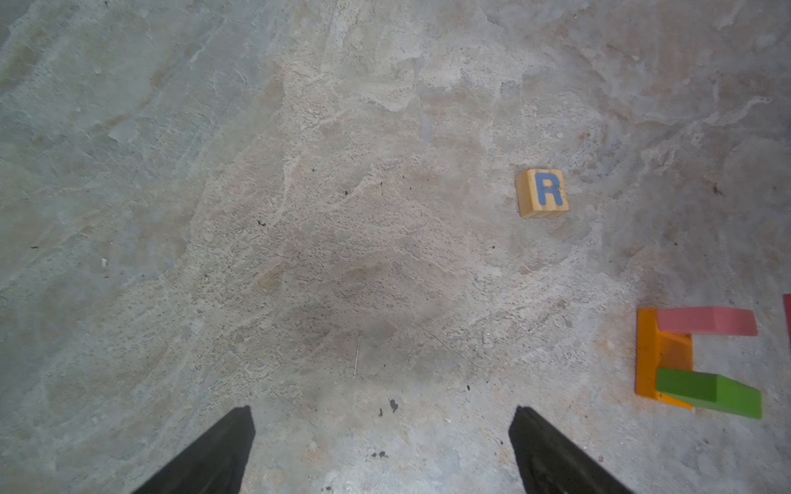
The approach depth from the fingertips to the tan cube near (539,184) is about 13.9 cm.
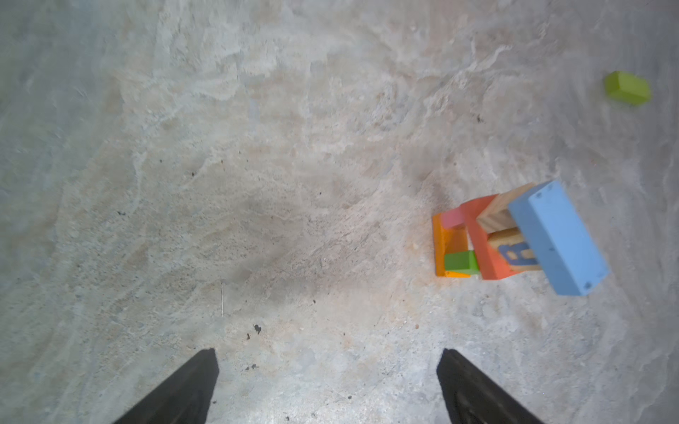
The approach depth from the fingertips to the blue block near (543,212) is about 6.5 cm.
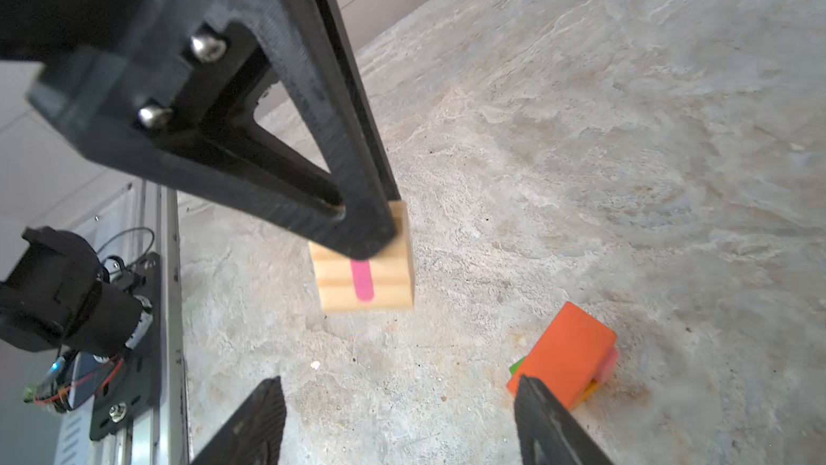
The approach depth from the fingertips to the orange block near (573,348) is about 7.8 cm.
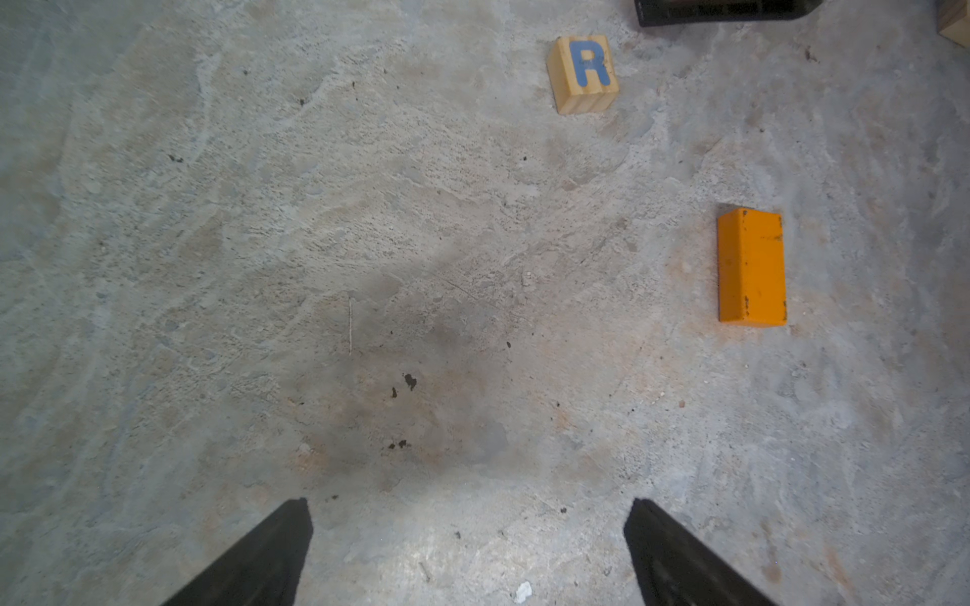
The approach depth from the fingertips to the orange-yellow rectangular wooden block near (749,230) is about 12.0 cm.
